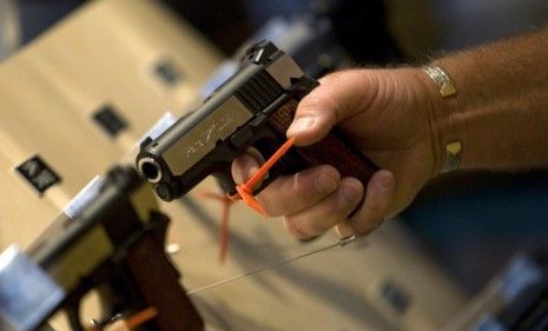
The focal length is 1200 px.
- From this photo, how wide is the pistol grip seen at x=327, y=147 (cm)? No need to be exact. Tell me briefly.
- The span of the pistol grip seen at x=327, y=147 from edge to edge is 3 cm.
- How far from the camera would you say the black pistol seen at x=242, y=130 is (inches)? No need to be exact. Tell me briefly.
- The estimated depth of the black pistol seen at x=242, y=130 from the camera is 35 in.
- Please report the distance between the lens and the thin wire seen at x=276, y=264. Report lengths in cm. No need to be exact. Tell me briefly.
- From the viewpoint of this photo, the thin wire seen at x=276, y=264 is 104 cm away.
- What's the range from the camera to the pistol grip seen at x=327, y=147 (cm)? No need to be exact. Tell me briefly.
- The distance from the camera to the pistol grip seen at x=327, y=147 is 93 cm.
